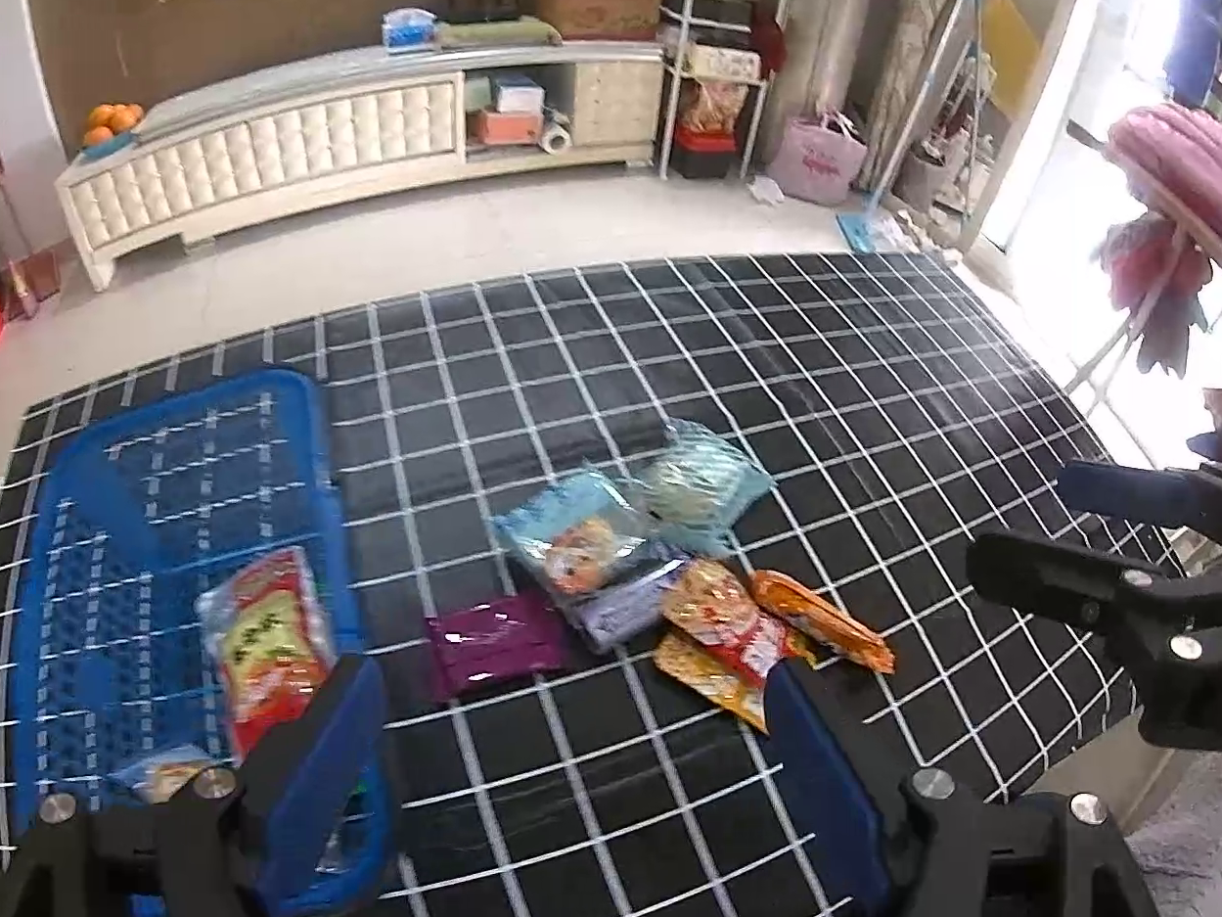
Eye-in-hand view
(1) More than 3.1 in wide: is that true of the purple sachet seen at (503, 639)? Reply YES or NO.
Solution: NO.
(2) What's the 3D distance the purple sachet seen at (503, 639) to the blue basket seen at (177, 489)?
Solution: Approx. 11.0 in.
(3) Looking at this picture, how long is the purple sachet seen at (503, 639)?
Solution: Approx. 3.1 in.
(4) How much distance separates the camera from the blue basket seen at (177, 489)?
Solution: Approx. 15.2 in.
